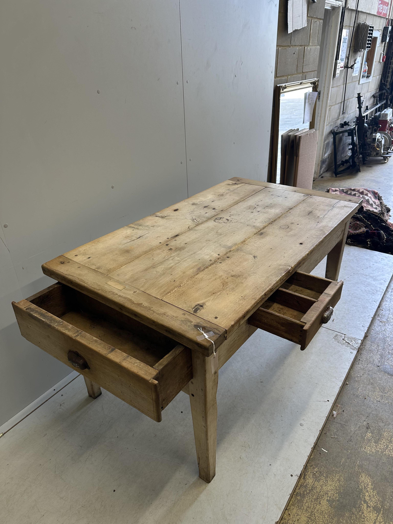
Does the second open drawer at <107, 347> or the rectangular plank tabletop at <205, 256> sit farther from the camera? -> rectangular plank tabletop
What's the camera's distance to the wooden kitchen table at <190, 295> (m)? -> 2.08
Please determine whether the wooden plank at <206, 243> is closer to the camera than pixel <205, 319>. Yes or no? -> no
Please give distance of the wooden kitchen table at <190, 295> from the second open drawer at <107, 347>. Measure in m. -> 0.42
Check whether the distance from the camera to pixel <386, 322> exceeds 5 m. Yes or no? -> no
